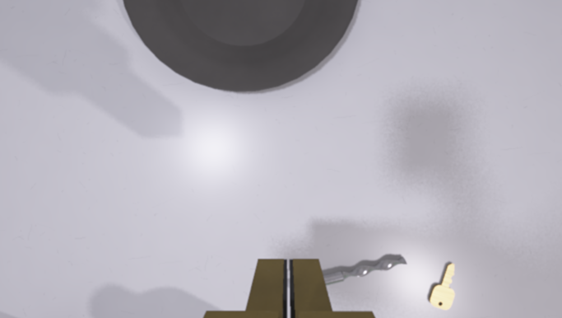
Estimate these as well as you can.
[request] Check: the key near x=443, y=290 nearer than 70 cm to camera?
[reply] Yes.
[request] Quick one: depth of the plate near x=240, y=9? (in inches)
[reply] 10.6 in.
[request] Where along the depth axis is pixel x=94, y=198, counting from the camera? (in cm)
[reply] 27.6 cm.
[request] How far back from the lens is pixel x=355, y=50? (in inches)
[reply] 10.9 in.
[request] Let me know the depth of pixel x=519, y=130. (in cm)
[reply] 28.5 cm.
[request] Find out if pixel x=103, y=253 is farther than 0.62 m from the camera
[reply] No.
